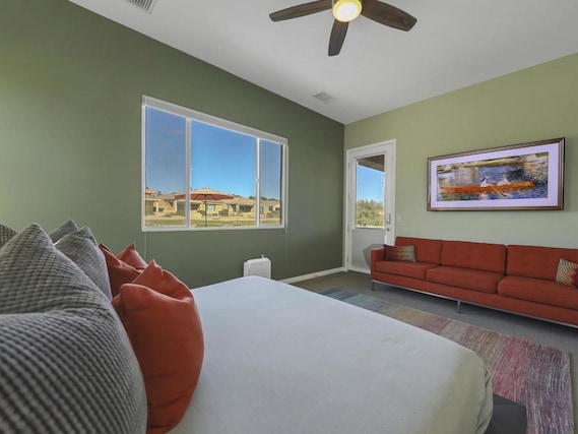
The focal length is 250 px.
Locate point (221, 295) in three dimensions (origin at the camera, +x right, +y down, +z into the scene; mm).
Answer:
(-452, 530, 1715)

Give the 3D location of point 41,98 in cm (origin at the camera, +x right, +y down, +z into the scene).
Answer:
(-224, -108, 231)

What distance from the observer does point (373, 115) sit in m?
4.81

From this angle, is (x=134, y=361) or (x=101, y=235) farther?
(x=101, y=235)

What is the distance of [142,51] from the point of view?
286cm

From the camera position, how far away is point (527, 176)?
10.5ft

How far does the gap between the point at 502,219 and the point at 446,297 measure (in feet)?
4.53

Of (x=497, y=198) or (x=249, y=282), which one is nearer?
(x=249, y=282)

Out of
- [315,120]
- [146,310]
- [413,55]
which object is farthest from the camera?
[315,120]

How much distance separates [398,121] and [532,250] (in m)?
2.75

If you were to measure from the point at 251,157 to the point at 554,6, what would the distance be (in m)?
3.57

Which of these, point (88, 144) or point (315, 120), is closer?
point (88, 144)

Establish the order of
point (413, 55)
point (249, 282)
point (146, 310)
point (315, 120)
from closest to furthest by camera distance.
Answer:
point (146, 310), point (249, 282), point (413, 55), point (315, 120)

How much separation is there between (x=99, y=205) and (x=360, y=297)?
3332 millimetres

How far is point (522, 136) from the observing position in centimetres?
327

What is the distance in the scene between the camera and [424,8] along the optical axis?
233 cm

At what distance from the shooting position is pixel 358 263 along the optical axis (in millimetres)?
5098

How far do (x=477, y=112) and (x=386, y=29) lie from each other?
207 cm

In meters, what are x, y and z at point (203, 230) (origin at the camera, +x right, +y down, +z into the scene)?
(-1.13, 0.18, 3.36)

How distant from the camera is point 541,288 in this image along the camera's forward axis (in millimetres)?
2505

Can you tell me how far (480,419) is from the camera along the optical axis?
96 centimetres

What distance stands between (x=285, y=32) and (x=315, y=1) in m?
0.63

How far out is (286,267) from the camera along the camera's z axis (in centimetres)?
431
